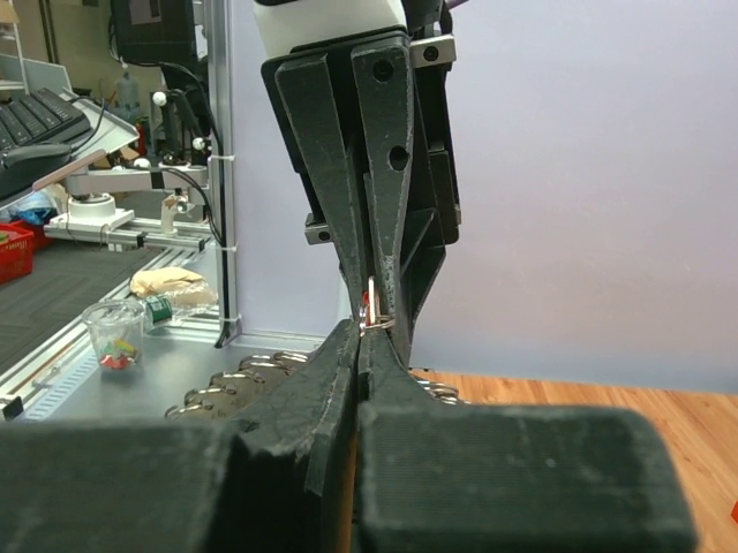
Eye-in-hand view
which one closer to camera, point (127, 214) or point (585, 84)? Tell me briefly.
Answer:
Point (585, 84) is the nearer one.
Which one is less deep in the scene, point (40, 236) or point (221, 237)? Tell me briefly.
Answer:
Point (221, 237) is closer to the camera.
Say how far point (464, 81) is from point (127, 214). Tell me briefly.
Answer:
About 41.1 inches, straight-line.
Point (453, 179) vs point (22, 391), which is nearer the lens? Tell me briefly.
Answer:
Point (453, 179).
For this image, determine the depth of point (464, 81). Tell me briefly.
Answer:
29.7 inches, roughly.
